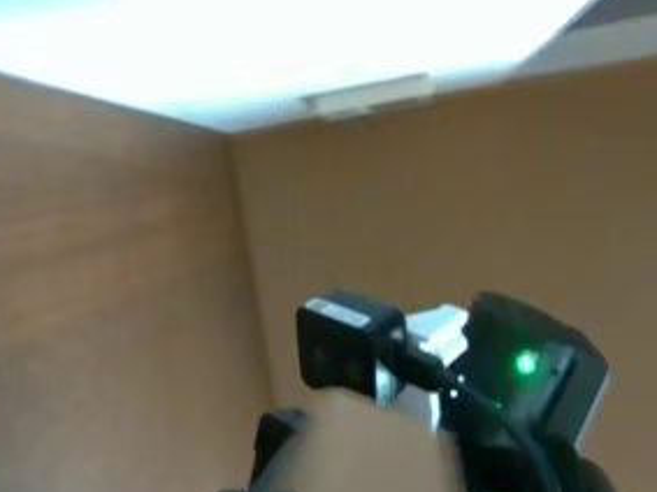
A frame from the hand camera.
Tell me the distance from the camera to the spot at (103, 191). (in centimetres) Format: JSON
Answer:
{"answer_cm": 52.7}
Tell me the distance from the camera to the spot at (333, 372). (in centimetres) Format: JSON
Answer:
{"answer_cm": 31.9}
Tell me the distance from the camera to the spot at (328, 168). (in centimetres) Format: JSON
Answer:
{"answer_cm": 97.9}
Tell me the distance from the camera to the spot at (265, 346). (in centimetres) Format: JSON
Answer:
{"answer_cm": 96.2}
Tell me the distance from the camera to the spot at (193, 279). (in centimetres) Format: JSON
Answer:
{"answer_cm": 70.3}
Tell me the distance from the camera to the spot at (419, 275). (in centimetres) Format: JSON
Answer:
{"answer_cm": 98.2}
